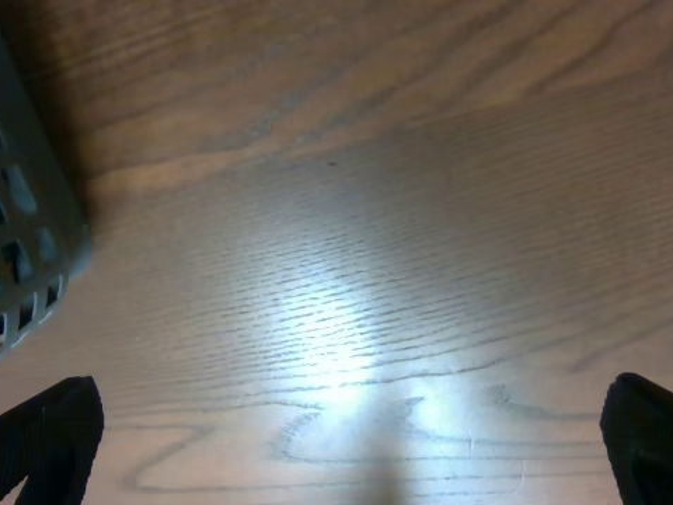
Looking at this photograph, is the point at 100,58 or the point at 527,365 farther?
the point at 527,365

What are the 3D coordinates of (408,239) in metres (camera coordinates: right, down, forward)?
(0.045, -0.008, 0.279)

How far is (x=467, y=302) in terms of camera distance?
11.33 inches

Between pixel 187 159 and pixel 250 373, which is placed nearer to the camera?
pixel 187 159

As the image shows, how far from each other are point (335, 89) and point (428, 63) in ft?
0.172

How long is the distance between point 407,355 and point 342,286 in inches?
2.59

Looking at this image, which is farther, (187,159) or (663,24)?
(187,159)

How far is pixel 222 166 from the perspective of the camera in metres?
0.281

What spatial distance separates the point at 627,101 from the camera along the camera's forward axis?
0.233 meters

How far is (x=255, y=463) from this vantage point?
363 millimetres

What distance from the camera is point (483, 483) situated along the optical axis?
336 millimetres

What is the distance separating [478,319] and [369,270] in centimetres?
7.8

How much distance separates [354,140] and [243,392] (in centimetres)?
20.1

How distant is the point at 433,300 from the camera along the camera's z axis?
291mm

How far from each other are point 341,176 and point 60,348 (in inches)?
9.98

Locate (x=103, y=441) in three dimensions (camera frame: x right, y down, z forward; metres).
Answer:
(-0.190, 0.154, 0.378)

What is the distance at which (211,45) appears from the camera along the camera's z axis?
257mm

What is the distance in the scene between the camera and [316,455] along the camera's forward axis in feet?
1.151

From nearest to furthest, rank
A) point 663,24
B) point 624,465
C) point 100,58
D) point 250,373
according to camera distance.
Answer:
point 624,465 → point 663,24 → point 100,58 → point 250,373

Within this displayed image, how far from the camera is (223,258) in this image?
30.3cm

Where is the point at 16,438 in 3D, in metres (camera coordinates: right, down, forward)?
(-0.050, 0.029, 0.073)

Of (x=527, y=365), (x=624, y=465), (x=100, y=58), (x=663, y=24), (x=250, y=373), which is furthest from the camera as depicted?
(x=250, y=373)

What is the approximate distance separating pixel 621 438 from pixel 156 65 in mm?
281
